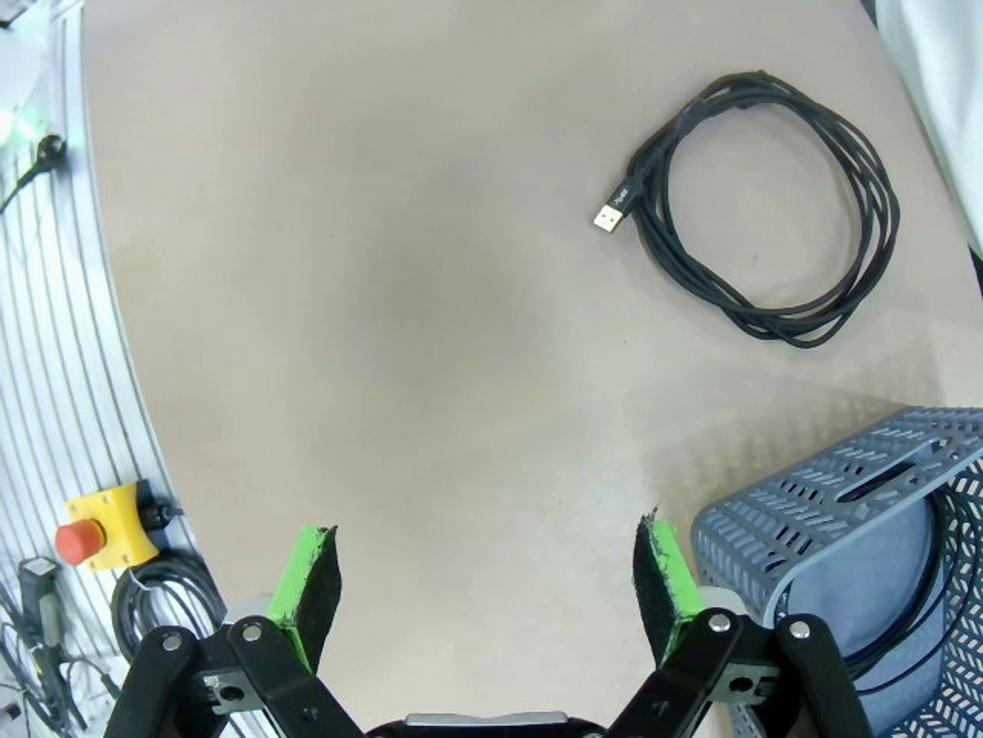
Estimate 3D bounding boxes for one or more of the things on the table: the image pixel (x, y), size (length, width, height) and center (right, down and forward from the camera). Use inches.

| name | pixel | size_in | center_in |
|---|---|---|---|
| coiled black USB cable | [642, 192] | [6.7, 6.3, 1.2] | [6.7, -3.9, 11.5] |

